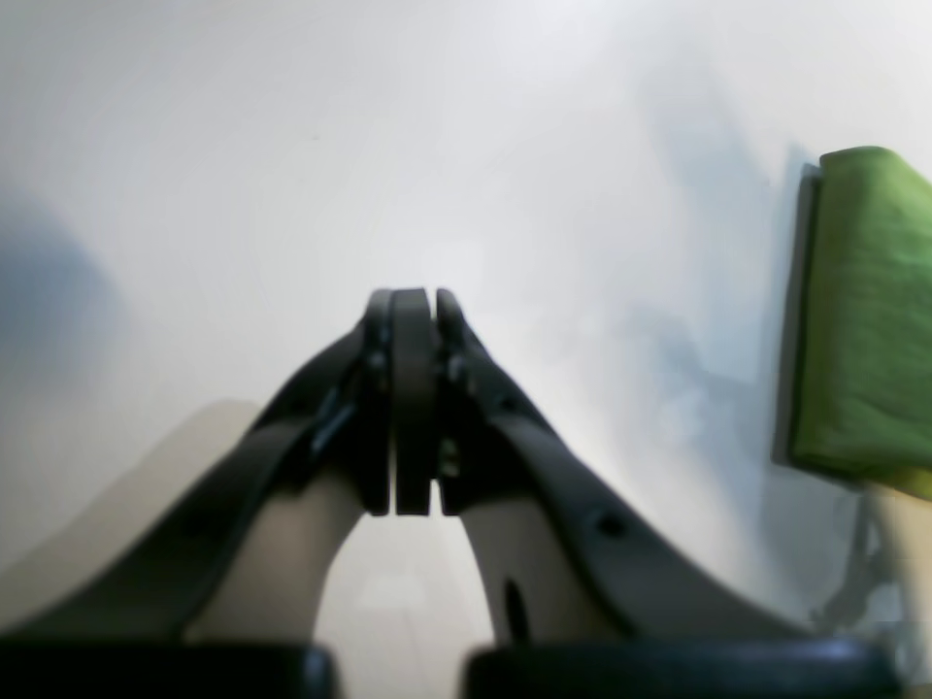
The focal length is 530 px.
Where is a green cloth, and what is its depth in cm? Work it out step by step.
Pixel: (905, 396)
Endpoints: (904, 490), (931, 184)
Size in the image = √((931 − 904)² + (490 − 184)²) = 307 px
Physical size ≈ 15.6 cm
Distance = focal length × physical size / size in the image = 530 × 15.6 / 307 = 26.9 cm
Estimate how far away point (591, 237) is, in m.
0.231
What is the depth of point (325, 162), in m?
0.200
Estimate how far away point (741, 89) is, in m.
0.261
